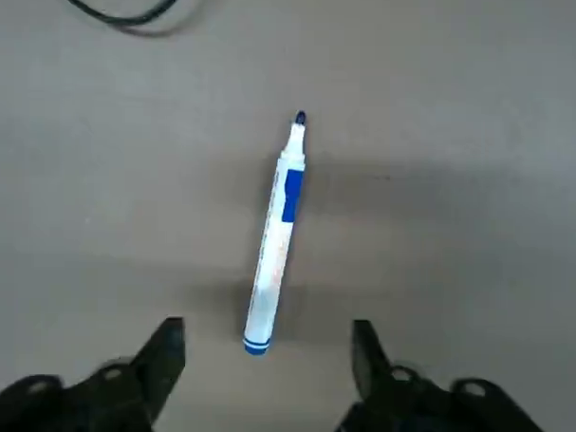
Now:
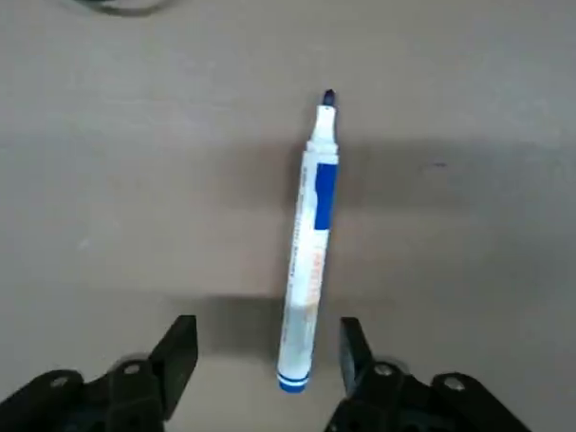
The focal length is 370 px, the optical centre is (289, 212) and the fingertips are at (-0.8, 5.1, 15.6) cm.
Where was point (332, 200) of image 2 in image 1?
[297, 199]
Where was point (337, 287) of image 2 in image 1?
[299, 272]
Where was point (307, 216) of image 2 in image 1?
[277, 210]
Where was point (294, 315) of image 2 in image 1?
[261, 292]
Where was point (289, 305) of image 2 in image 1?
[257, 283]
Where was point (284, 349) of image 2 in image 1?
[250, 320]
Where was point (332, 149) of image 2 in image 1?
[301, 158]
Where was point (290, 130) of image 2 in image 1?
[267, 142]
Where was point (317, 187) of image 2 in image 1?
[286, 188]
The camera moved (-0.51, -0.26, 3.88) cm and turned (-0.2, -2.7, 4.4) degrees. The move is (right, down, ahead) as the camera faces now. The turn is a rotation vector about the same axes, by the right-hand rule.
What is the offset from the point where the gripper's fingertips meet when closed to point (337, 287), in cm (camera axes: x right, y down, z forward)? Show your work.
Same point in image 1: (299, 272)
Lens distortion: small
Corrected for the turn = (299, 272) rotated by (0.2, 2.7, -4.4) degrees = (321, 269)
Shift in y = 269 - 287 = -18 px
Pixels from centre = 269 - 212 = 57 px
Depth = (focal length · move down - pixels from centre · move ahead) / shift = (370 · (-0.26) - 57 · 3.88) / (-18) = (-96.2 - 221.16) / (-18) = -317.36 / (-18) = 17.6 cm
Right of the camera = (x - centre x) · depth / focal length = (337 - 289) · 17.6 / 370 = 2.3 cm
Down from the camera = (y - centre y) · depth / focal length = (287 - 212) · 17.6 / 370 = 3.6 cm
Offset = (right, down, depth) - fingertips = (2.3, 3.6, 17.6) - (-0.8, 5.1, 15.6) = (3.1, -1.5, 2.0) cm
Is that point where the fingertips would close? no
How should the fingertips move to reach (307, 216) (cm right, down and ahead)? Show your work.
Same point in image 1: (277, 210)
Lens distortion: small
Corrected for the turn = (277, 210) rotated by (0.2, 2.7, -4.4) degrees = (294, 209)
Shift in x = 294 - 307 = -13 px
Pixels from centre = 294 - 289 = 5 px
Depth = (focal length · move right - pixels from centre · move ahead) / shift = (370 · (-0.51) - 5 · 3.88) / (-13) = (-188.7 - 19.4) / (-13) = -208.1 / (-13) = 16.0 cm
Right of the camera = (x - centre x) · depth / focal length = (307 - 289) · 16.0 / 370 = 0.8 cm
Down from the camera = (y - centre y) · depth / focal length = (216 - 212) · 16.0 / 370 = 0.2 cm
Offset = (right, down, depth) - fingertips = (0.8, 0.2, 16.0) - (-0.8, 5.1, 15.6) = (1.6, -4.9, 0.4) cm
Is that point where the fingertips would close? no
